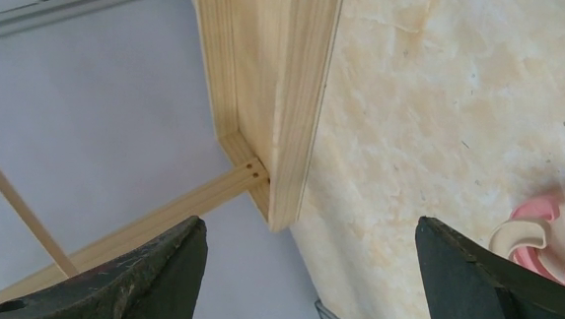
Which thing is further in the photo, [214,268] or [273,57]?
[214,268]

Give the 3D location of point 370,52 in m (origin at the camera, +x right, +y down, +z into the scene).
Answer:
(0.076, -0.092, 0.362)

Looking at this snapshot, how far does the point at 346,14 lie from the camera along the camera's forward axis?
1.220 feet

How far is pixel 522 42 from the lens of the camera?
226 mm

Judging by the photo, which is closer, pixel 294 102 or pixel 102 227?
pixel 294 102

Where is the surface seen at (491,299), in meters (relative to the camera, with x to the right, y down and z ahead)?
(0.043, 0.029, 0.082)

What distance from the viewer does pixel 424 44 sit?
0.298 meters

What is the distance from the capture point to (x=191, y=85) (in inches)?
33.79

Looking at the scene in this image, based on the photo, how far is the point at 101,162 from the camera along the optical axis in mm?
807

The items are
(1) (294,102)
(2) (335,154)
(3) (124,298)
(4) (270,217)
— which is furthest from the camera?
(4) (270,217)

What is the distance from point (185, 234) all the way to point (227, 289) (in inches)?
31.54

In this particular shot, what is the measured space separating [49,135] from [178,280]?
30.02 inches

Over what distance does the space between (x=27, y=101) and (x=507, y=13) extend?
0.780 m

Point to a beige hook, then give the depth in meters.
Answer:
[519, 238], 0.233 meters

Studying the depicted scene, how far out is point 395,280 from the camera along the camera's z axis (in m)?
0.511

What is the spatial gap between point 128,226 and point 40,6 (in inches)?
15.71

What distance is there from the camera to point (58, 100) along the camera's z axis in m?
0.785

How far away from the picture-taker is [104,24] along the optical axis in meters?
0.808
